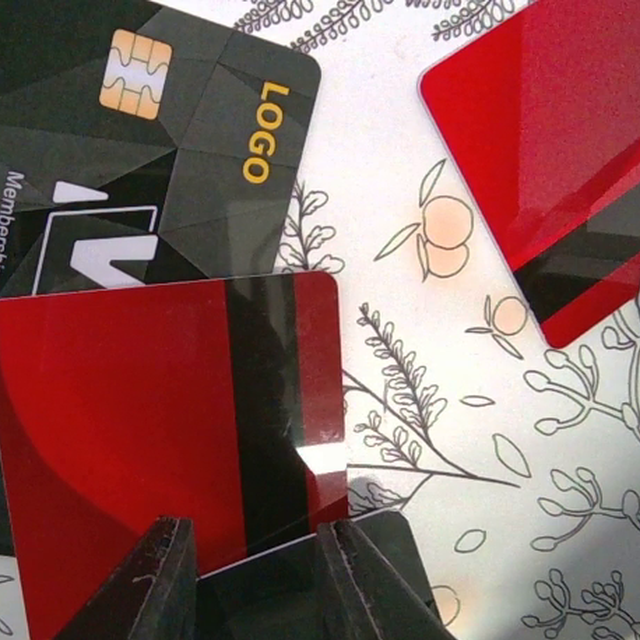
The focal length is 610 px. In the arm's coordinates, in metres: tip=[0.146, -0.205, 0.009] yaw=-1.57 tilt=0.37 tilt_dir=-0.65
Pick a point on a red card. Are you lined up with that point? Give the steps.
Red card: pixel (171, 421)
Where the gripper would land: (252, 537)
Error right in the picture ~ -0.012 m
Error up in the picture ~ 0.021 m
Picture right, in the arm's axes = (cos(yaw), sin(yaw)) = (cos(-1.57), sin(-1.57)) = (0.001, -1.000)
Picture up, in the arm's axes = (-sin(yaw), cos(yaw)) = (1.000, 0.001)
Move = error right * picture right + error up * picture up = -0.012 * (0.001, -1.000) + 0.021 * (1.000, 0.001) = (0.021, 0.012) m
Target = tip + move = (0.146, -0.205) + (0.021, 0.012) = (0.167, -0.193) m
Length of the move = sqrt(0.021**2 + 0.012**2) = 0.024 m
Lined up (within 0.02 m)? 0.024 >= 0.02, so no
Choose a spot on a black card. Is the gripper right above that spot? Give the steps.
Black card: pixel (73, 155)
Where the gripper would land: (252, 537)
Error right in the picture ~ -0.025 m
Error up in the picture ~ 0.061 m
Picture right, in the arm's axes = (cos(yaw), sin(yaw)) = (cos(-1.57), sin(-1.57)) = (0.001, -1.000)
Picture up, in the arm's axes = (-sin(yaw), cos(yaw)) = (1.000, 0.001)
Move = error right * picture right + error up * picture up = -0.025 * (0.001, -1.000) + 0.061 * (1.000, 0.001) = (0.061, 0.025) m
Target = tip + move = (0.146, -0.205) + (0.061, 0.025) = (0.207, -0.180) m
Length of the move = sqrt(0.061**2 + 0.025**2) = 0.066 m
Lined up (within 0.02 m)? 0.066 >= 0.02, so no
